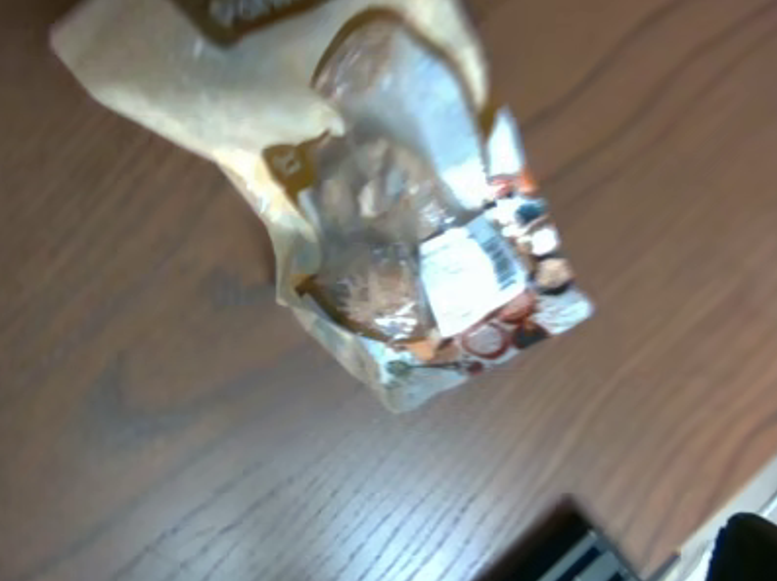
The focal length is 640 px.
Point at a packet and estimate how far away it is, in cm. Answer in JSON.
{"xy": [318, 89], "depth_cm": 23.6}
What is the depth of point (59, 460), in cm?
27.6
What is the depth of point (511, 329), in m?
0.285
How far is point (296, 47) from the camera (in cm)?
22.9
